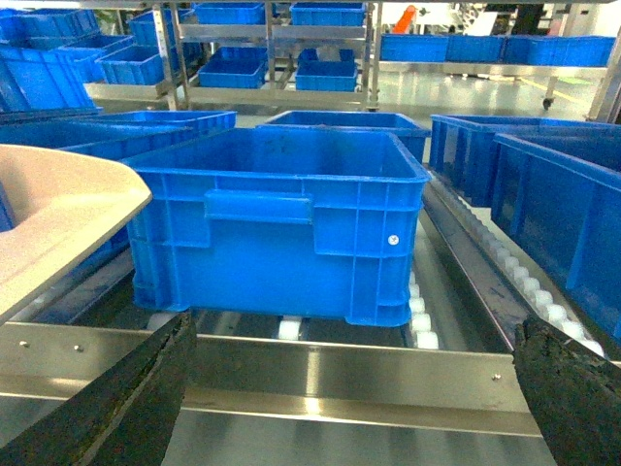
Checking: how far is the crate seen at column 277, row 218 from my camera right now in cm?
36.4 cm
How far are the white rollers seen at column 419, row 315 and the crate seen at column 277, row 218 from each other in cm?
20.7 cm
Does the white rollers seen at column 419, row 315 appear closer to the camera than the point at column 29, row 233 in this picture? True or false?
False
